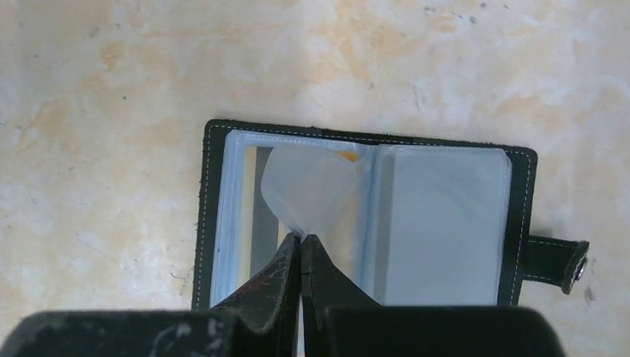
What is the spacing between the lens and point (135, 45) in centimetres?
18.8

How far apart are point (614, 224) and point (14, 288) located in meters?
0.314

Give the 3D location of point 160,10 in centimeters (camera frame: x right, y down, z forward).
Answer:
(-7.7, -8.4, 18.6)

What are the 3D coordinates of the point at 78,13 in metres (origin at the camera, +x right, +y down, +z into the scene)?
(-0.121, -0.085, 0.190)

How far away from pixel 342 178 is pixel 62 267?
163mm

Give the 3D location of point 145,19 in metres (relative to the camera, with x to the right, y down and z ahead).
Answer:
(-0.085, -0.080, 0.187)

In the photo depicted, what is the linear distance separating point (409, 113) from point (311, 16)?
0.216 feet

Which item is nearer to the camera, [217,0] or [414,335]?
[414,335]

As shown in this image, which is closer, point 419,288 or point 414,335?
point 414,335

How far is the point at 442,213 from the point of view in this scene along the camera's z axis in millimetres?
169

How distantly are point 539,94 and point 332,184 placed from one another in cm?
10.5

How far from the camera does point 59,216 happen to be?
19.8cm

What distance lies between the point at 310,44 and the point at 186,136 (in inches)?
3.02

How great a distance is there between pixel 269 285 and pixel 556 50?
0.168 meters

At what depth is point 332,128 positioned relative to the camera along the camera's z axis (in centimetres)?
18.1

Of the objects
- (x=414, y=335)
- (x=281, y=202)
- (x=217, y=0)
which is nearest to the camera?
(x=414, y=335)

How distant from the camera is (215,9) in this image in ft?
0.602

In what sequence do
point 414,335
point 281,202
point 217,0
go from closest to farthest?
point 414,335 < point 281,202 < point 217,0

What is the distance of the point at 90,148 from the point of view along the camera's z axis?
194 mm

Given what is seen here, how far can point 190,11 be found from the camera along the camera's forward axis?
185 mm

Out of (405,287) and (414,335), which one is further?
(405,287)

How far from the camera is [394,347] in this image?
0.031 meters

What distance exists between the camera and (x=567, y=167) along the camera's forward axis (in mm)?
172
